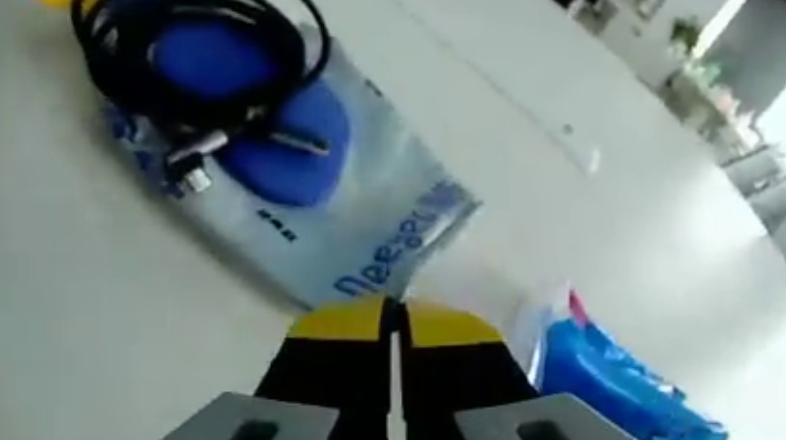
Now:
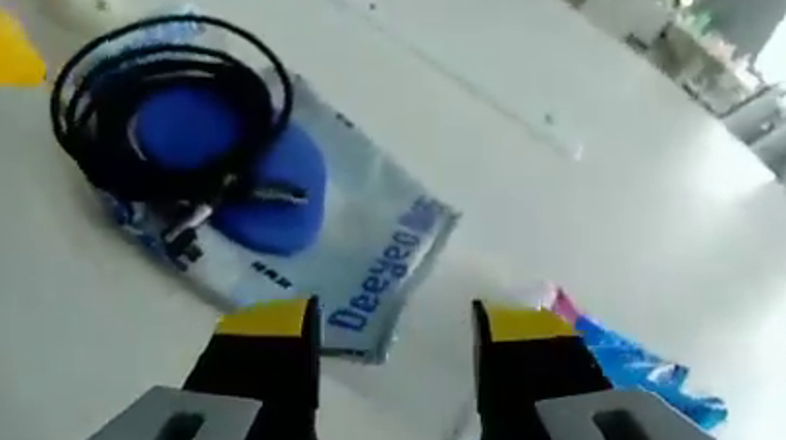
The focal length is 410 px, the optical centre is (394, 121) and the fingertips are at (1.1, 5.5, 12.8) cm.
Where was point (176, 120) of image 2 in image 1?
[202, 53]
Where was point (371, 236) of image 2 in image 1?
[389, 207]
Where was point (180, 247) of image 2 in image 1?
[181, 172]
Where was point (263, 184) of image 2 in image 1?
[284, 129]
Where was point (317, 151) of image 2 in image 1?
[343, 112]
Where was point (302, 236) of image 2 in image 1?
[315, 191]
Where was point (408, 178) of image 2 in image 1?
[433, 158]
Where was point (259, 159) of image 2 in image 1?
[284, 105]
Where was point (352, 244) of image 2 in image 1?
[367, 210]
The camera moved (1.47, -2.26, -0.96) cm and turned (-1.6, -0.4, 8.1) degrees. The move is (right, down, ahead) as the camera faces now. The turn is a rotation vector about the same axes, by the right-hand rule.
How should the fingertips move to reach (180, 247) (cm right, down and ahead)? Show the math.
In image 1: (181, 172)
Lens distortion: too large to triangulate
Depth ≈ 13.3 cm
Right of the camera ≈ -8.0 cm
Down from the camera ≈ 4.7 cm
Offset = (right, down, depth) − fingertips = (-8.0, 4.7, 13.3) − (1.1, 5.5, 12.8) = (-9.1, -0.8, 0.5) cm
Would closing now pinch that exact spot? no
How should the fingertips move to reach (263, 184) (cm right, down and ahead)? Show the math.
In image 1: (284, 129)
Lens distortion: small
Corrected for the turn = (284, 129) rotated by (1.6, 0.4, -8.1) degrees = (289, 133)
Parallax in y = 133 − 184 = -51 px
Pixels from centre = 133 − 121 = 12 px
Depth = (focal length × move down − pixels from centre × move ahead) ÷ parallax = (410 × (-2.26) − 12 × (-0.96)) ÷ (-51) = (-926.6 − (-11.52)) ÷ (-51) = -915.08 ÷ (-51) = 17.9 cm
Right of the camera ≈ -6.0 cm
Down from the camera ≈ 2.9 cm
Offset = (right, down, depth) − fingertips = (-6.0, 2.9, 17.9) − (1.1, 5.5, 12.8) = (-7.1, -2.6, 5.1) cm
Would closing now pinch that exact spot? no
